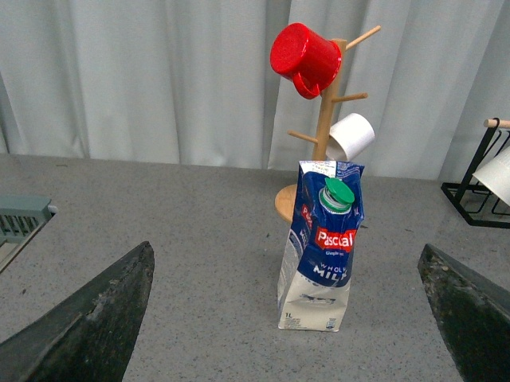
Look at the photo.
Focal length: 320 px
1. You're looking through the wrist camera. How would you move to aim straight at the milk at 323,255? Answer in cm. Use a full sentence.
In the wrist camera view, aligning the jaws with the milk at 323,255 takes a move of 5.3cm to the right and 12.6cm down.
2. How far forward along the tool axis does the milk at 323,255 sit relative to the gripper's fingertips? Answer in cm. Use a full sentence.
Only counting the approach direction, the milk at 323,255 is forward of the fingertip plane by 14.6cm.
